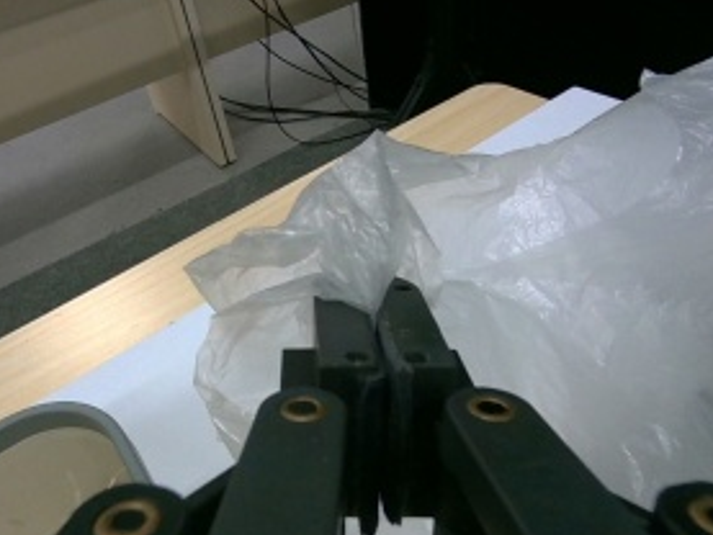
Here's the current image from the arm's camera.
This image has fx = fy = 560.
distant one of the surface at (150,212), the surface at (480,101) = surface at (150,212)
viewer distance to the surface at (433,93) (cm) = 145
the surface at (433,93) → the surface at (93,363) length (cm) = 126
depth at the surface at (93,363) (cm) = 36
the surface at (487,99) distance from viewpoint (cm) = 55
